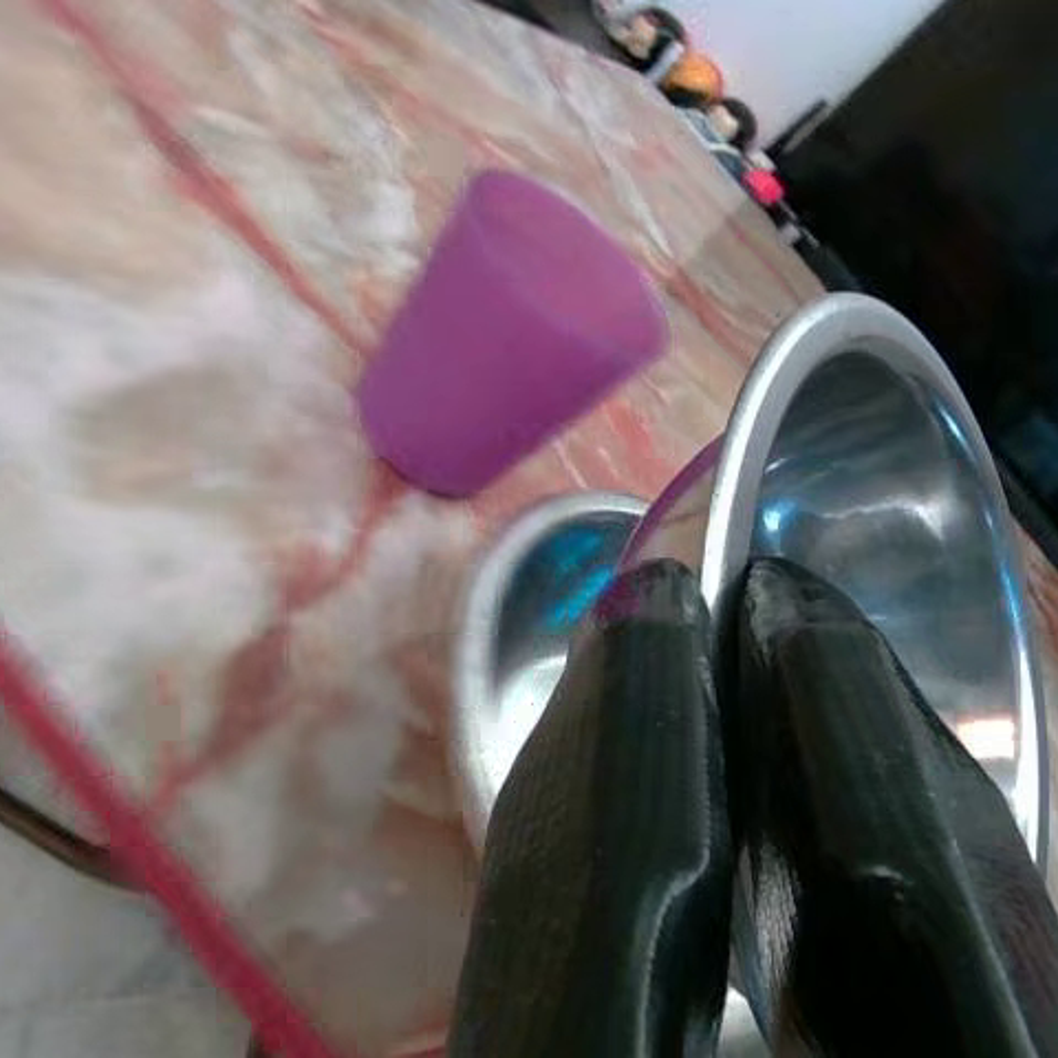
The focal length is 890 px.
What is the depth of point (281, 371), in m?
0.267
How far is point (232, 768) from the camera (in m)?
0.185
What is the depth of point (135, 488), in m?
0.208
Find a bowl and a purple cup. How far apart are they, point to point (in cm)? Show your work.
Bowl: at (851, 472), depth ≈ 17.7 cm
Purple cup: at (530, 314), depth ≈ 23.4 cm
Offset in the image plane ≈ 8.5 cm
Depth offset = 23.4 − 17.7 = 5.7 cm
Total distance = √(offset in the image plane² + depth offset²) = √(8.5² + 5.7²) = 10.2 cm
